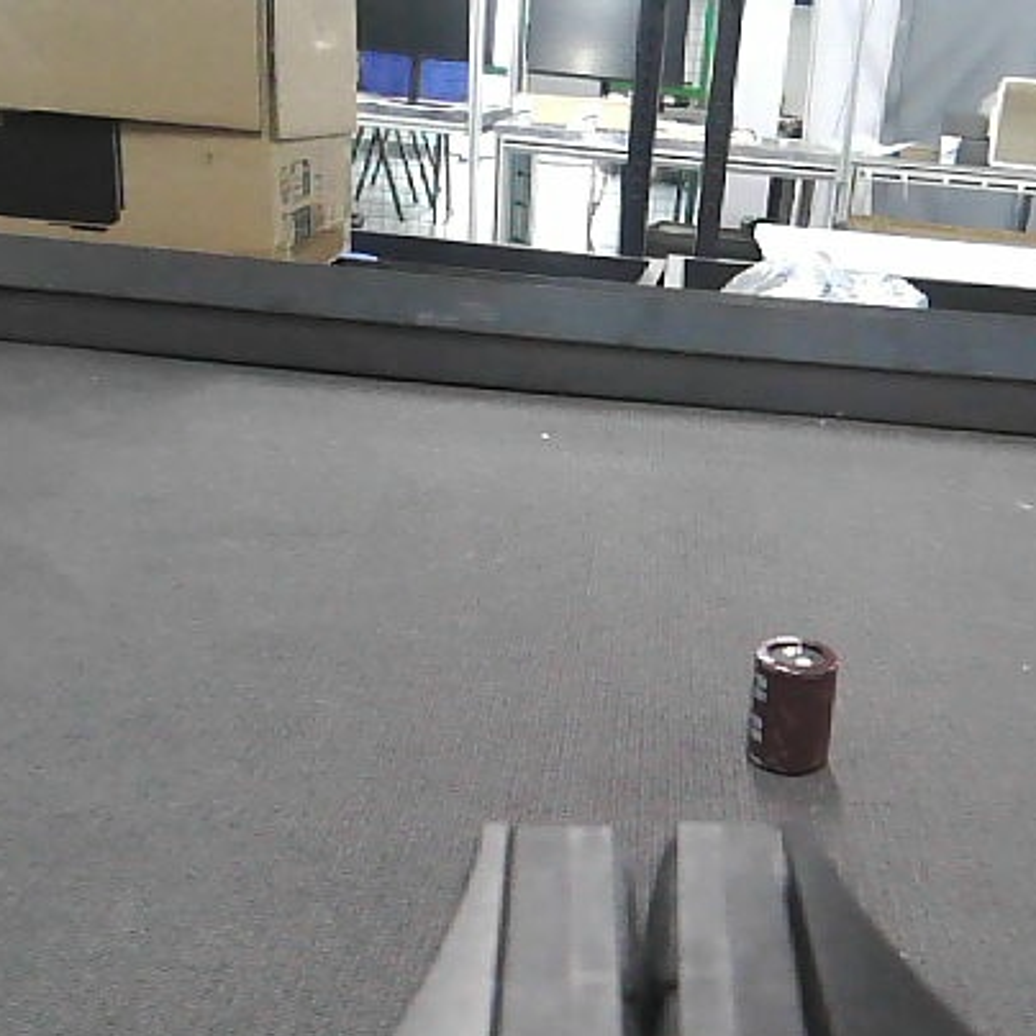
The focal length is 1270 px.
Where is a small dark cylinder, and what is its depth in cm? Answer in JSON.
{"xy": [796, 706], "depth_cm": 44.2}
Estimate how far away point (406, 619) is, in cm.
55.0
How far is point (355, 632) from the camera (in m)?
0.535
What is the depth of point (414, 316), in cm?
89.6
